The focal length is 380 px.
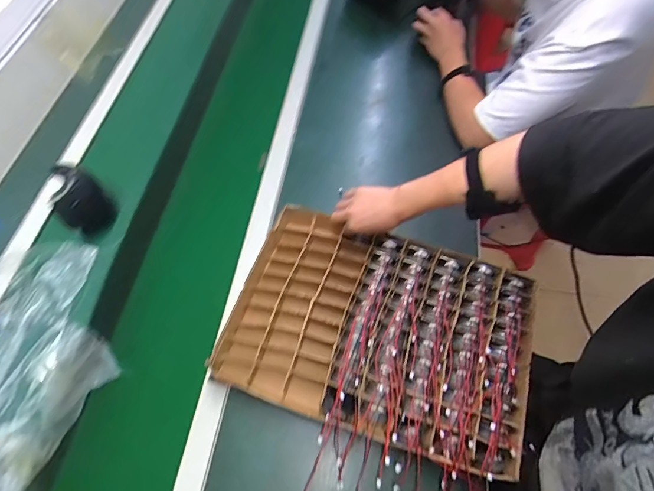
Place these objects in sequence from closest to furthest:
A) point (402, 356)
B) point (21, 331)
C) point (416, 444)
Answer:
point (416, 444) < point (402, 356) < point (21, 331)

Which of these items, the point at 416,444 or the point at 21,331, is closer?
the point at 416,444

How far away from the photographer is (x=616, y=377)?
1.003 feet

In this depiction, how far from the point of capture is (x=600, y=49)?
2.015 feet

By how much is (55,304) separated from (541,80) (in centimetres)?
94.6

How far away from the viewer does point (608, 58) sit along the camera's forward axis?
631 millimetres

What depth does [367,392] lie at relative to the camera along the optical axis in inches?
21.66

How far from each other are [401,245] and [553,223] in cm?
26.4

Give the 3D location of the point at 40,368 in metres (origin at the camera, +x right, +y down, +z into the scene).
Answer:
(-0.465, 0.199, 0.609)

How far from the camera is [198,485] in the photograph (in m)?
0.538

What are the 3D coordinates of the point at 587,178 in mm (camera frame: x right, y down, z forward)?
(242, -62, 352)

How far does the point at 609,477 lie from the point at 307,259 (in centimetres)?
45.9

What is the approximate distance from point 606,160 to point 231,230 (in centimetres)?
67.5

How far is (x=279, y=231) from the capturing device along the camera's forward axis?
66.8 cm

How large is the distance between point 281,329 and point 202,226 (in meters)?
0.347

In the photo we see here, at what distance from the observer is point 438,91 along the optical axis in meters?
0.867

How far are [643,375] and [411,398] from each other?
31.0 centimetres

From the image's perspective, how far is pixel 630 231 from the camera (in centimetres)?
33.1

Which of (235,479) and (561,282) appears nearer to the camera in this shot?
(235,479)

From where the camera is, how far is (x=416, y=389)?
54.6cm

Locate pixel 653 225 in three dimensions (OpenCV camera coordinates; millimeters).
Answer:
(264, -16, 306)

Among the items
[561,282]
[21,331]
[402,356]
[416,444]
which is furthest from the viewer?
[561,282]

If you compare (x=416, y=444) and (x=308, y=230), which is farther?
(x=308, y=230)
